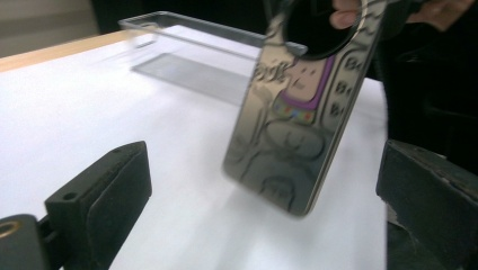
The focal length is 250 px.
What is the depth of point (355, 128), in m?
0.341
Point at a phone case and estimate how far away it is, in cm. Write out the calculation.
Location: (304, 86)
Endpoints: (253, 76), (349, 111)
Apparent size = sqrt((349 - 253)**2 + (111 - 76)**2) = 102 px
Actual size ~ 7.2 cm
Depth = focal length * actual size / apparent size = 250 * 7.2 / 102 = 17.6 cm
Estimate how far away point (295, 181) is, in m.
0.162
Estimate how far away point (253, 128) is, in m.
0.180
